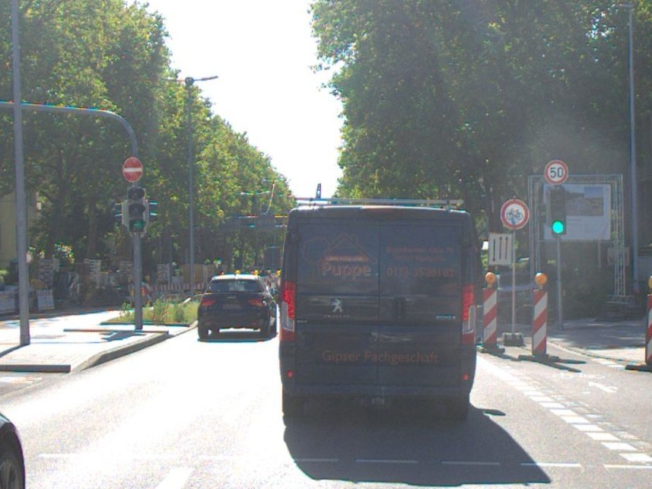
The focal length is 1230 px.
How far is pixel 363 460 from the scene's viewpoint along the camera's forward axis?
403 inches

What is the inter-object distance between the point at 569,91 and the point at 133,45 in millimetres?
33767

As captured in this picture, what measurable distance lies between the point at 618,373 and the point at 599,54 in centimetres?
2997

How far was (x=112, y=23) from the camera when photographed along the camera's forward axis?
6350 centimetres

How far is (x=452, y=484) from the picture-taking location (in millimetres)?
9050

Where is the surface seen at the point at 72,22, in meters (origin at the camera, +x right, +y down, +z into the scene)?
(-12.90, -10.78, 63.42)

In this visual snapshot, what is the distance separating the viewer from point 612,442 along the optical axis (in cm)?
1146

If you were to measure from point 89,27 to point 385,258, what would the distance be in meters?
53.1

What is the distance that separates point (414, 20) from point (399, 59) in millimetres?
1585

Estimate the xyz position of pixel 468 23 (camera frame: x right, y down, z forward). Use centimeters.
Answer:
(556, -821, 4786)

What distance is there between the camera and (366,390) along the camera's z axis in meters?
12.0

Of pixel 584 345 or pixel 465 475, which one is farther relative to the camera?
pixel 584 345

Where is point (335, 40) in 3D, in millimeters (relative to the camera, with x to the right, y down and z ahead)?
(414, -8076, 51331)

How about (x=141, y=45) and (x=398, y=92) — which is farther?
(x=141, y=45)

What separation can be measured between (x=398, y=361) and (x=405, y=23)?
3793 cm

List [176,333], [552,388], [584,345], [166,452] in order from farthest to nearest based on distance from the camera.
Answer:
[176,333] > [584,345] > [552,388] > [166,452]

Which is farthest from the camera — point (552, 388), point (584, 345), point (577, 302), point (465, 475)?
point (577, 302)

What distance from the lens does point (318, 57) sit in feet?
192

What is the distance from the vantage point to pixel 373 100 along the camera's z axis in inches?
1956

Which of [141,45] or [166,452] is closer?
[166,452]

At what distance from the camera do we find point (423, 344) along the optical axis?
1207cm

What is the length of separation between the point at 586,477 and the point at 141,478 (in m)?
3.43

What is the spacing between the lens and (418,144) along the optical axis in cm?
5081
